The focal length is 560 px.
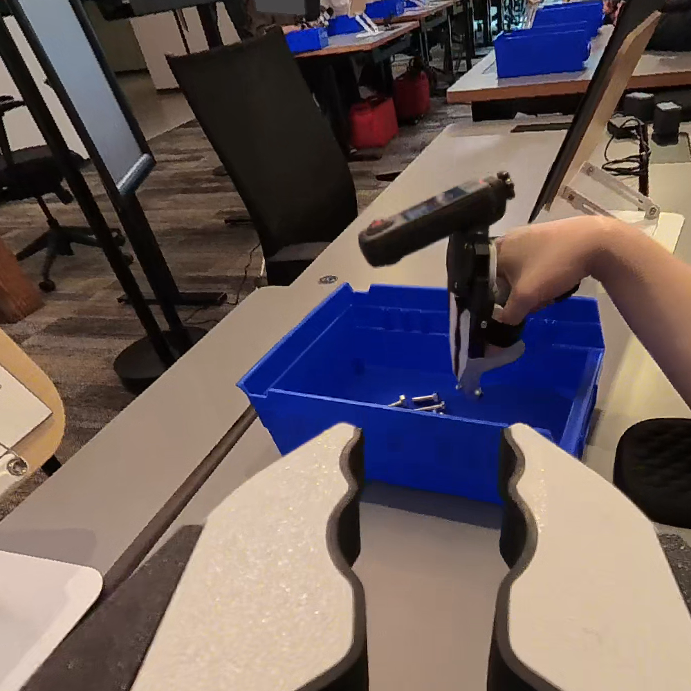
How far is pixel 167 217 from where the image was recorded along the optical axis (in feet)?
13.80

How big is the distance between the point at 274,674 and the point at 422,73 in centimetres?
594.9

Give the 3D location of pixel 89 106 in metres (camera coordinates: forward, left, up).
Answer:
(0.973, 0.352, 0.318)

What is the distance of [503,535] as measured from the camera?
3.88 inches

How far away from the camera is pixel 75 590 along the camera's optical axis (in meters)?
0.47

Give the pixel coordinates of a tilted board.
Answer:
[599,117]

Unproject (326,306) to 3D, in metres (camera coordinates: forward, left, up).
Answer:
(0.633, 0.015, 0.031)

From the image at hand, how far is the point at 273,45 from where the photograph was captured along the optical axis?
1.66m

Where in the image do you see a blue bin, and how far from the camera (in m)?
[419, 463], 0.468 m

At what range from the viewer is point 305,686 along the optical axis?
0.06m

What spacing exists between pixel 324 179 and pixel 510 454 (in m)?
1.64

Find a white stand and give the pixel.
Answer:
(22,624)

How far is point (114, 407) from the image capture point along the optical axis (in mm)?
2180

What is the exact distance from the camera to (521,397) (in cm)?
58.2

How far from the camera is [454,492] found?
473 mm
